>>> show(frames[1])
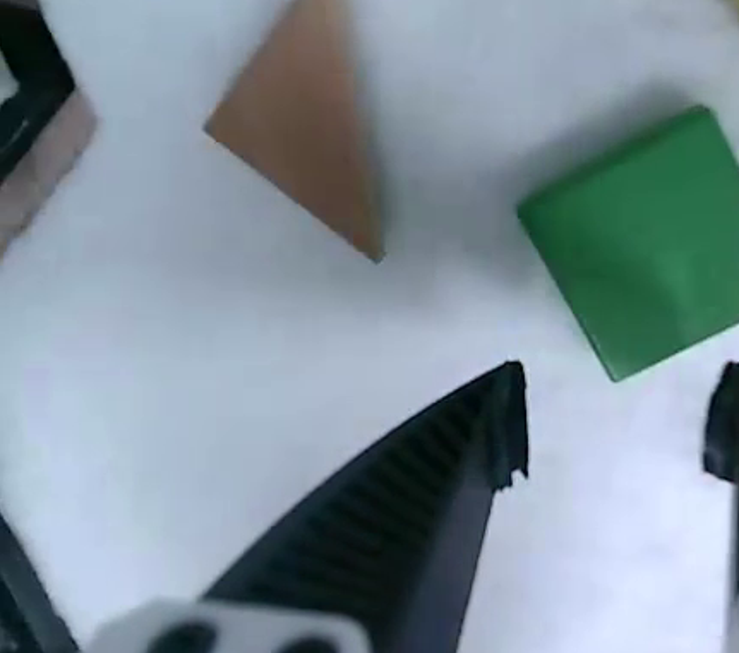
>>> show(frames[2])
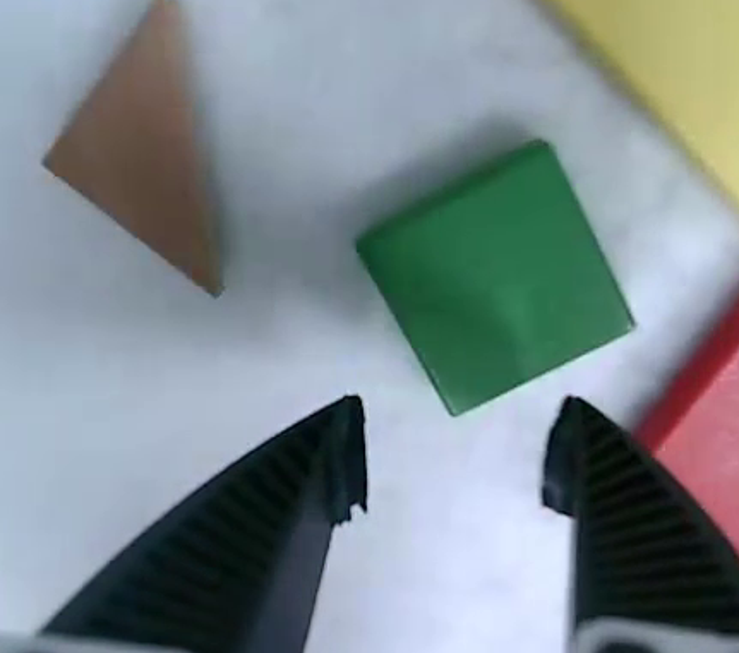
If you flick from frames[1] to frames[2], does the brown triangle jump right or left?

Left

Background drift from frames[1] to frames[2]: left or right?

Left

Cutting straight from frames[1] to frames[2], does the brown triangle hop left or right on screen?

Left

